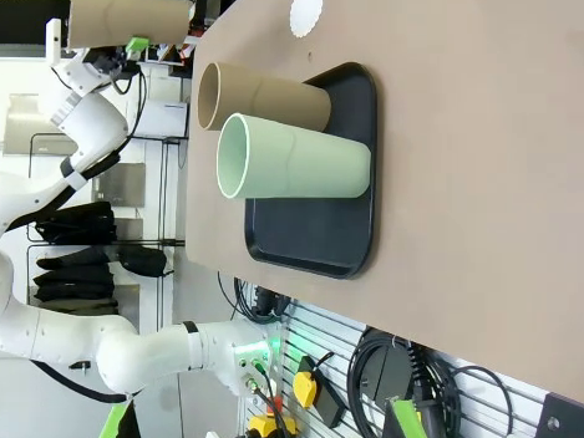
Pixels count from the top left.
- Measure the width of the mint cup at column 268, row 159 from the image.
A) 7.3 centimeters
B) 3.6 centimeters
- A
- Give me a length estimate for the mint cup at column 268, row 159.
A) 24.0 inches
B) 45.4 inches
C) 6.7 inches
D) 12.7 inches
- C
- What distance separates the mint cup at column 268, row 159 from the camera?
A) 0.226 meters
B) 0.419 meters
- B
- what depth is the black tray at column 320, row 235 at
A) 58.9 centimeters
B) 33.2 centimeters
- A
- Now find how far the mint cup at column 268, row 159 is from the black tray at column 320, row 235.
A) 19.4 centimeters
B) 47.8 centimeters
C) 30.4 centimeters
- A
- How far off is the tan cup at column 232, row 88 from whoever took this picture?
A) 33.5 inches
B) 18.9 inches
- B
